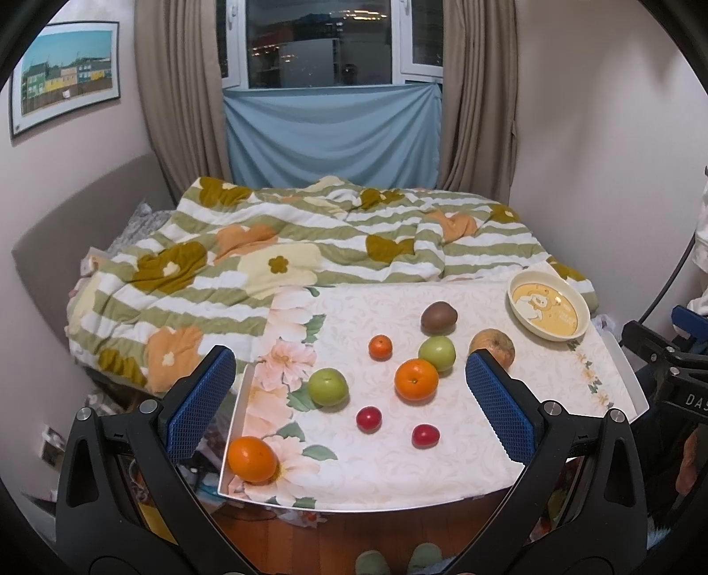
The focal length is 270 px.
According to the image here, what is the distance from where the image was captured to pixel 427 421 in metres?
0.310

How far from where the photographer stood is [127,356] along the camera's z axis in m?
0.598

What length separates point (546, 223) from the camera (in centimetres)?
108.6

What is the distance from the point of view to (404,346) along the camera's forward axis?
0.414 meters

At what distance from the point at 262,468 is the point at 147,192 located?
60.50 inches

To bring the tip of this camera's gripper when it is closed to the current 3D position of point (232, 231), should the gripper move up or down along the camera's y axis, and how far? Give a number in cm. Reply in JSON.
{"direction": "up", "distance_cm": 18.2}

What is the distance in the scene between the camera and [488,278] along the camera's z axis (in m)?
0.567

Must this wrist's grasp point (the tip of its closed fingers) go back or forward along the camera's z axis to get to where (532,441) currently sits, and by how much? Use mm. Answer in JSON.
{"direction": "back", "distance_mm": 77}

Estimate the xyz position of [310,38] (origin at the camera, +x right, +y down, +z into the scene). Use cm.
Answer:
(-23.7, -134.0, 112.7)

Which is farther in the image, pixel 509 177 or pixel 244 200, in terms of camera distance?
pixel 509 177

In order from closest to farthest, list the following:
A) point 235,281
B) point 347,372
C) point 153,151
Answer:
1. point 347,372
2. point 235,281
3. point 153,151

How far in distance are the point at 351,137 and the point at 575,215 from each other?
4.180 ft

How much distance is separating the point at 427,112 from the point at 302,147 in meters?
0.786

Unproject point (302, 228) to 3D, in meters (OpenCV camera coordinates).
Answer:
(-0.194, -0.165, 1.038)

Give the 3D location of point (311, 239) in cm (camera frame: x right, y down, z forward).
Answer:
(-14.8, -11.5, 98.8)

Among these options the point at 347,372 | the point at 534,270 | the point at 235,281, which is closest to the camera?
the point at 347,372

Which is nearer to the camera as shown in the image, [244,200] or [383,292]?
[383,292]

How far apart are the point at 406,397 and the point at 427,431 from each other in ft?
0.189

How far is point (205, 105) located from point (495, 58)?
159.8 cm

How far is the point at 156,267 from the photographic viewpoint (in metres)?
0.807

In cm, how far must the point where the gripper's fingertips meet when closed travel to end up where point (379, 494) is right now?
24.6

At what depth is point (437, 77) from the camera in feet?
4.089

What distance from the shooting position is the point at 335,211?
1.172 m

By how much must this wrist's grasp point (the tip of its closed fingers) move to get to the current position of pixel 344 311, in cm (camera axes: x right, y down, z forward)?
(-1.3, 3.7, 34.9)

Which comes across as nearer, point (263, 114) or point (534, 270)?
point (534, 270)

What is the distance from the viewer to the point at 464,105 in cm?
119.6

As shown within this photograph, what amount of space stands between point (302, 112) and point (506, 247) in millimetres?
1290
